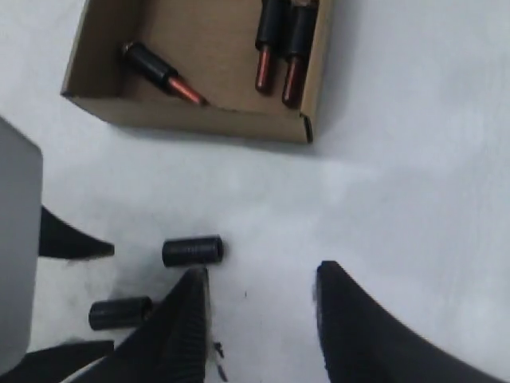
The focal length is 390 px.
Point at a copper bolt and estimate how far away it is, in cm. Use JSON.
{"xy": [295, 81], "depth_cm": 26.9}
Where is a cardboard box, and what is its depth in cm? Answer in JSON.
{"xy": [204, 36], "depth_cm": 30.2}
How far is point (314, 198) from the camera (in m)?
0.254
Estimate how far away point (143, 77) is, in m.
0.294
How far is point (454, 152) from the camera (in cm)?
24.5
